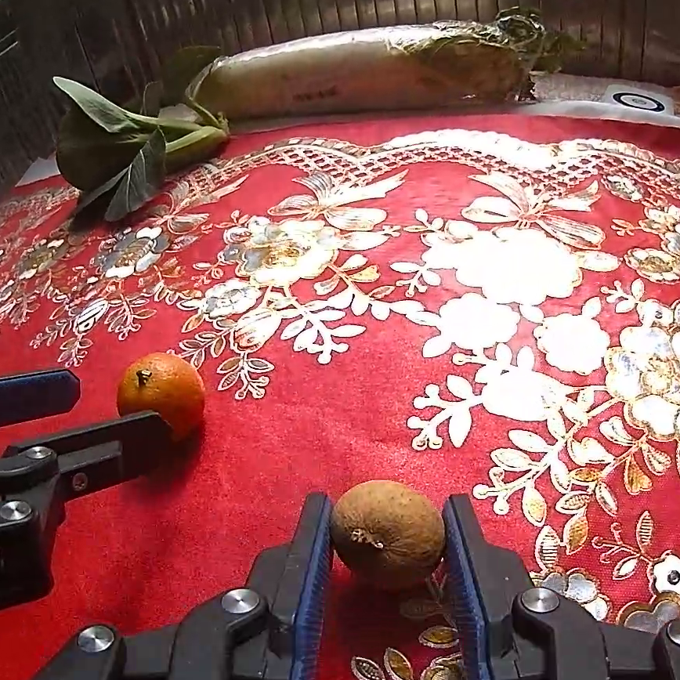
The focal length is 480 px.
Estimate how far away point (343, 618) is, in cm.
12.0
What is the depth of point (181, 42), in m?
0.467
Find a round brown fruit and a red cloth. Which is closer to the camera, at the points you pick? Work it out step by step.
Round brown fruit: pixel (385, 529), depth ≈ 10.6 cm
Red cloth: pixel (624, 338), depth ≈ 16.3 cm
Depths: 10.6 < 16.3
Closer to the camera: round brown fruit
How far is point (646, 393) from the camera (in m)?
0.147
